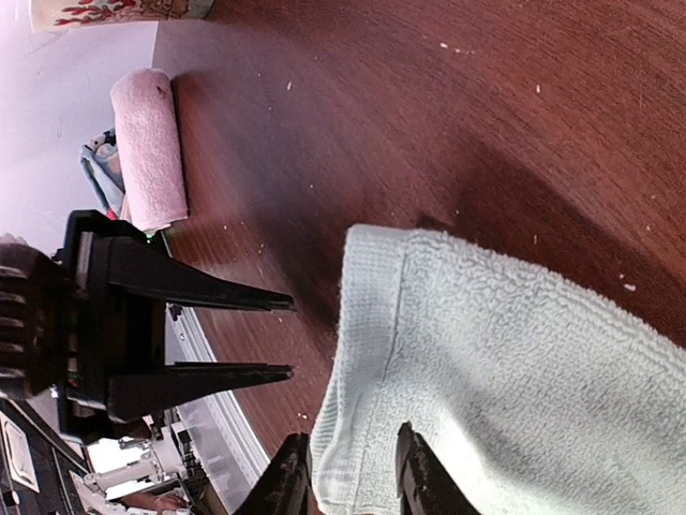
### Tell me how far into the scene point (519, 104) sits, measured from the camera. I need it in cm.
8.4 cm

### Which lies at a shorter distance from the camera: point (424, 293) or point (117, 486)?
point (424, 293)

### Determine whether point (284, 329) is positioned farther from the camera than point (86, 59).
no

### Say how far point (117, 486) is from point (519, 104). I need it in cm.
124.0 cm

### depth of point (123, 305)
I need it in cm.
13.5 cm

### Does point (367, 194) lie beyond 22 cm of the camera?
no

